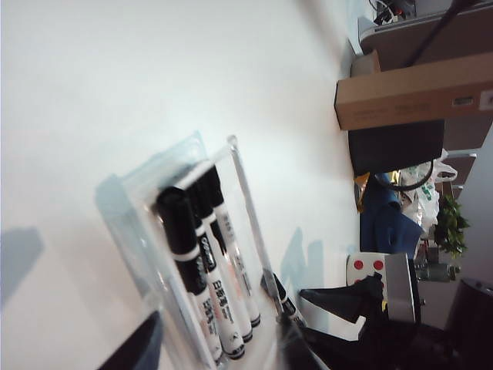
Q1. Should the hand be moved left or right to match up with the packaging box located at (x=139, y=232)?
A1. left

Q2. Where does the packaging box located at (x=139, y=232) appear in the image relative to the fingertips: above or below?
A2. Above.

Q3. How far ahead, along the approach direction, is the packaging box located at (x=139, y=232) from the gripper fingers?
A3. Approx. 0.10 m.

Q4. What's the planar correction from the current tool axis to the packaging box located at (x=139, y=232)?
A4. Left: 0.06 m / down: 0.04 m.

